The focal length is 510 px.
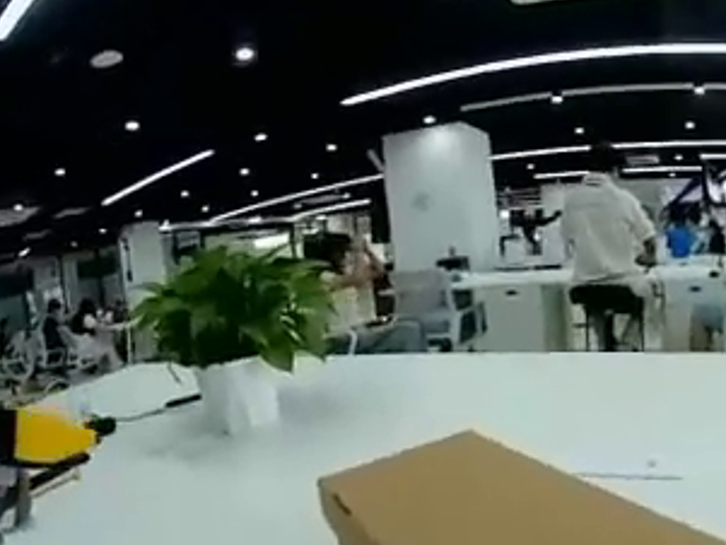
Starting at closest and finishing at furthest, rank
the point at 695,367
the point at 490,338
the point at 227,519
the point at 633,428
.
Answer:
the point at 227,519
the point at 633,428
the point at 695,367
the point at 490,338

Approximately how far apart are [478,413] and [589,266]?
206.6cm

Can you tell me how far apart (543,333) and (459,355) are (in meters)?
2.185

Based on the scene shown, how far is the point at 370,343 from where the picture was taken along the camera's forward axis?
318.0 centimetres

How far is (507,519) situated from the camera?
0.283m

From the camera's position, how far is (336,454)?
2.228 feet

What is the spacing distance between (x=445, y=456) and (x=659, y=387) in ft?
1.848

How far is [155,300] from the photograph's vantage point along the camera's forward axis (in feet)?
2.786

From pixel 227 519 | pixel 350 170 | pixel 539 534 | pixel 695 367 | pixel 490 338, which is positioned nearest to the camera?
pixel 539 534

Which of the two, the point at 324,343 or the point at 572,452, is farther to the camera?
the point at 324,343

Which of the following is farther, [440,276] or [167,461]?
[440,276]

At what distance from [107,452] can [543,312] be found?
2869 mm

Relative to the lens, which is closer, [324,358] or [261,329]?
[261,329]

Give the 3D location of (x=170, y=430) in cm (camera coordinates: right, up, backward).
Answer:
(-38.6, -28.6, -91.2)

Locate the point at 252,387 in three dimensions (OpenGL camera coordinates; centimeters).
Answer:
(-19.4, -18.9, -84.7)

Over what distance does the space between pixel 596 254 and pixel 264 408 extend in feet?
7.189

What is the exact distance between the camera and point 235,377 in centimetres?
83.3

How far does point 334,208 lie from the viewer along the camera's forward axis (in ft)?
20.585

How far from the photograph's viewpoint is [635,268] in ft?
8.097

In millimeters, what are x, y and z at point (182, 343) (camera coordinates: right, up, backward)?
(-311, -108, -826)

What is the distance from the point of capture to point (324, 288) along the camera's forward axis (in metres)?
0.902

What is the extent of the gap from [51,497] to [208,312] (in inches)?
15.52

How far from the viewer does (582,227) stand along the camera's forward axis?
2.568 metres
